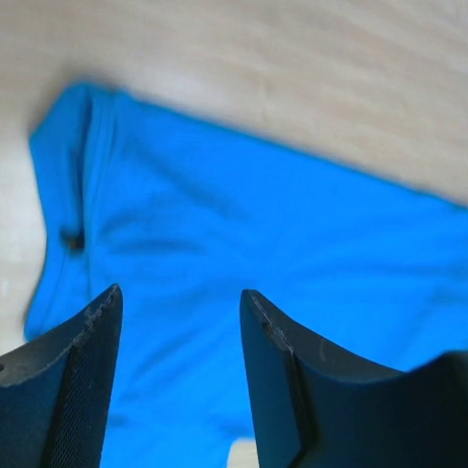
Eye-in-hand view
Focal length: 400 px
Looking at the image, how far left or right of the fingertips is the blue cloth at column 193, row 210 in cm?
Answer:
Right by 0.5 centimeters.
How far does the TCP still need to travel forward to reach the level of the blue cloth at column 193, row 210 in cm?
Answer:
11.4 centimeters.
